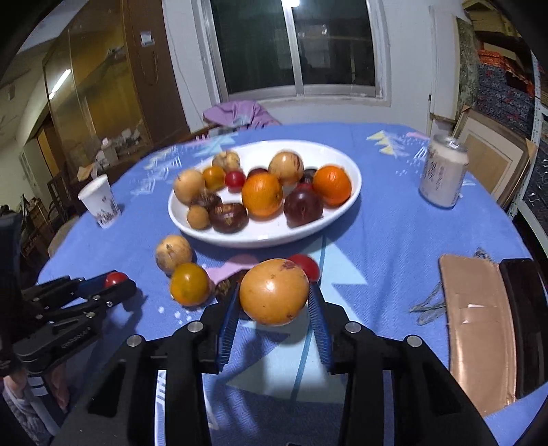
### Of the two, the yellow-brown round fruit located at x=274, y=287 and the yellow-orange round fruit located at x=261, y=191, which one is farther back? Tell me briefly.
The yellow-orange round fruit, by depth.

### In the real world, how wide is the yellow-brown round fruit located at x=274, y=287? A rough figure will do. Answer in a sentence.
I'd put it at 38 mm.

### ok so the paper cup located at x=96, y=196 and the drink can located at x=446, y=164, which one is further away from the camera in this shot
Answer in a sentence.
That's the paper cup.

